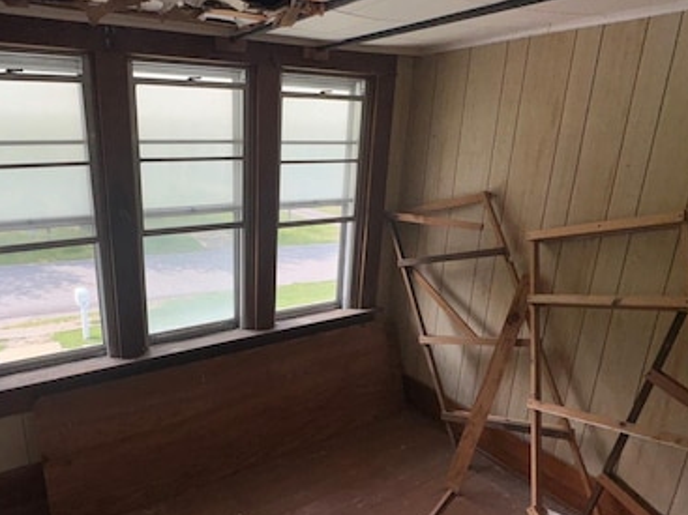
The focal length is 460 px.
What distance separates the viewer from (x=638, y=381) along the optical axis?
7.41 feet

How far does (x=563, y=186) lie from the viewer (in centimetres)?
241

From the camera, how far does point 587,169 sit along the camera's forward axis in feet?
7.63

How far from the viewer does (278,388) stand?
102 inches

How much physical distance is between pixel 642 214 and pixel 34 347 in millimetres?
2720

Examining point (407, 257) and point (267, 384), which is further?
point (407, 257)

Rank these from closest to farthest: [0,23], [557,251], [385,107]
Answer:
[0,23], [557,251], [385,107]

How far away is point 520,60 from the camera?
2508 mm

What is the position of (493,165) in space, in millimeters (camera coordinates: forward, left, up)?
(2655, -725, 462)

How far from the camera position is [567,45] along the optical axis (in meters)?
2.34

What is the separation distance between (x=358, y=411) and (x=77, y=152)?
2182mm

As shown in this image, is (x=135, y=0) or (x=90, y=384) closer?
(x=135, y=0)

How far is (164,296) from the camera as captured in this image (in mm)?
2324

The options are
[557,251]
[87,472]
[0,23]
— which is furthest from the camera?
[557,251]

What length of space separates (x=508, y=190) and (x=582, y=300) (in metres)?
0.75

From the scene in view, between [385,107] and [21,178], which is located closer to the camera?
[21,178]

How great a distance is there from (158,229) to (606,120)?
2043mm

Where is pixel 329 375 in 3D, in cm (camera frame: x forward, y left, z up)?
(281, 12, -73)

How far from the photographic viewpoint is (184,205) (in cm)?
230

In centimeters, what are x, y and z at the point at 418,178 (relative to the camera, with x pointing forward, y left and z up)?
(302, -40, 47)

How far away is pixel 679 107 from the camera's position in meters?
2.07

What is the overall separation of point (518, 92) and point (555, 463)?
185 centimetres

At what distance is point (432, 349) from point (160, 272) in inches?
68.8
